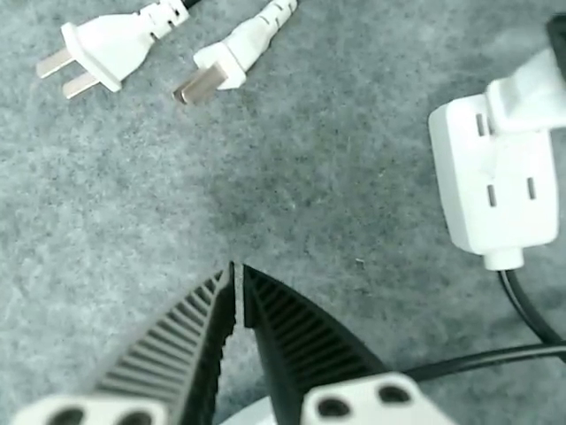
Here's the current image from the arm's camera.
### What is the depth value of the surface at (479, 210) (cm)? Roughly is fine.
12 centimetres

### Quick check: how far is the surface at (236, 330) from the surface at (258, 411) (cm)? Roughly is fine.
3 centimetres

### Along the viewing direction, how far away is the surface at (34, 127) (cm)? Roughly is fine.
15 centimetres

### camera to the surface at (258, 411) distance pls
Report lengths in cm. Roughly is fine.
14 centimetres

